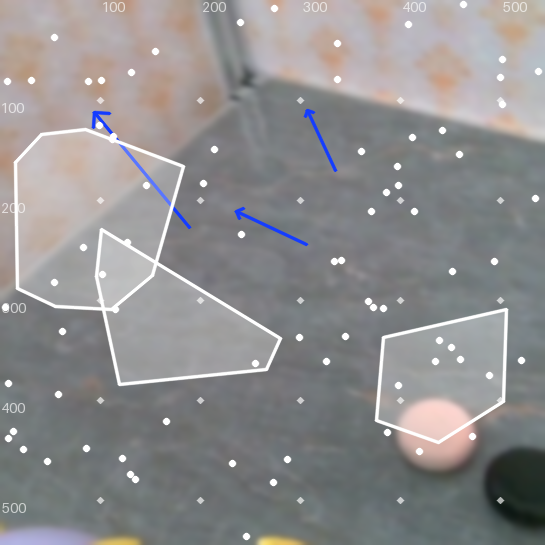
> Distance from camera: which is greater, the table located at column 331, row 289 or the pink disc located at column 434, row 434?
The table.
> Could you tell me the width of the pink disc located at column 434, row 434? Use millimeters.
About 50 mm.
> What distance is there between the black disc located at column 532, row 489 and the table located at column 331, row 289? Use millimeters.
About 230 mm.
